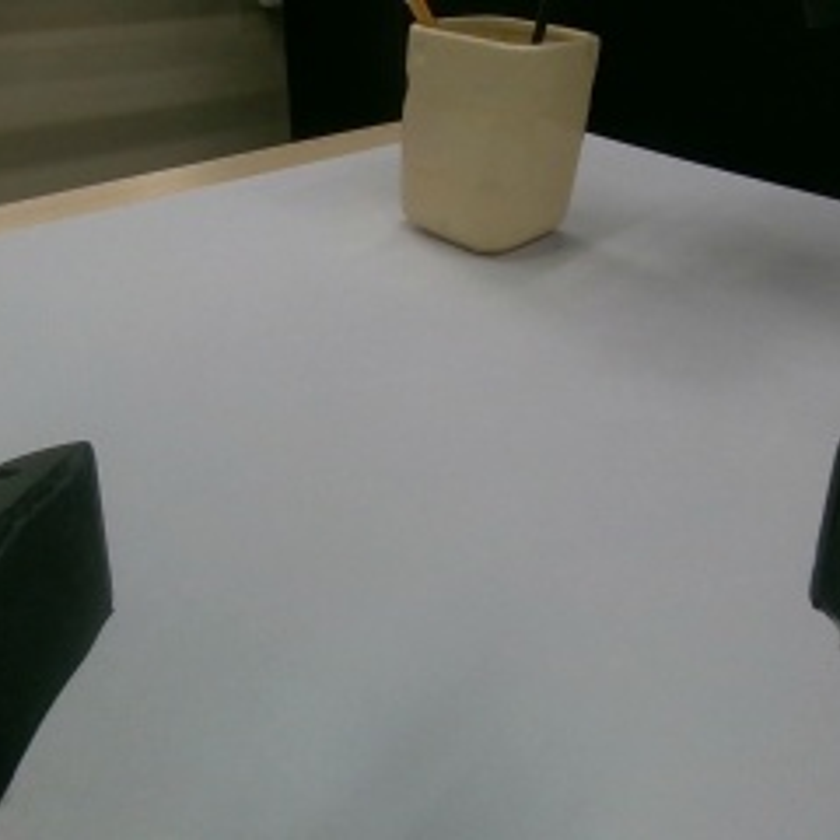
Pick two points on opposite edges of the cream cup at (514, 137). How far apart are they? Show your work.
Actual size ≈ 9.8 cm
Endpoints: (405, 119), (580, 149)
Size in pixels = √((580 - 405)² + (149 - 119)²) = 178 px
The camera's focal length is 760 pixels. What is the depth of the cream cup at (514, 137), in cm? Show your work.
Depth = focal length × actual size / size in pixels = 760 × 9.8 / 178 = 41.8 cm
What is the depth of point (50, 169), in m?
1.482
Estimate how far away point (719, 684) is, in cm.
20.4
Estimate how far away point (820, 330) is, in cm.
37.9
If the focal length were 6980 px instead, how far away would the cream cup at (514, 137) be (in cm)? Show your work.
Depth = focal length × actual size / size in pixels = 6980 × 9.8 / 178 = 384.3 cm
